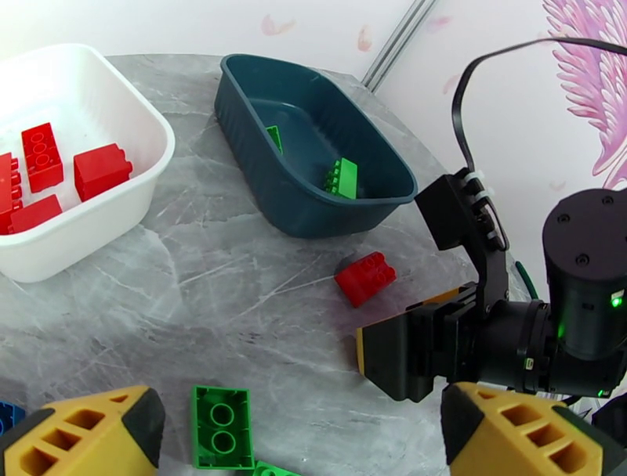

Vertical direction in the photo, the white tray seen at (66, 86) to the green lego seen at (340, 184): down.
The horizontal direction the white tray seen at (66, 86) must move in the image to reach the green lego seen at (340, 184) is right.
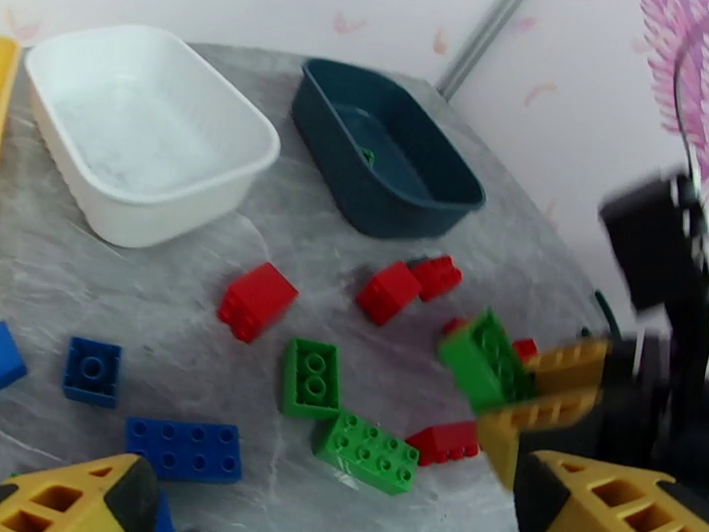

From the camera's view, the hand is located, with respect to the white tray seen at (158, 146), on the right.
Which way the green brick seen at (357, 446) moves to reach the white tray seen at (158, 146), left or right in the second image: left.
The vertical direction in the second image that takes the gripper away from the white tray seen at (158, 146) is down.
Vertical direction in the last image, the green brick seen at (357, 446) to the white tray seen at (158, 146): up.
